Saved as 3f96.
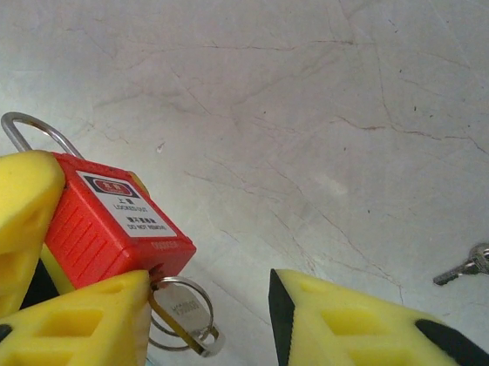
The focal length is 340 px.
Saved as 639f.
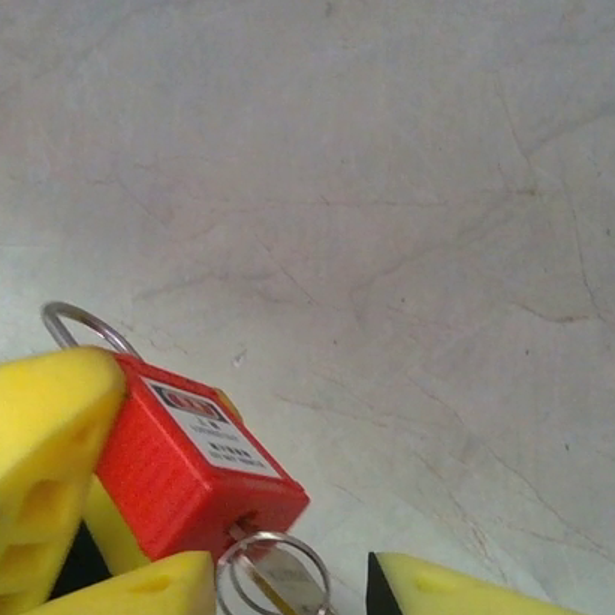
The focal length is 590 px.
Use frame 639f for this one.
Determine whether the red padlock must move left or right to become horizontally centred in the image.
Right
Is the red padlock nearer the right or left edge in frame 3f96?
Left
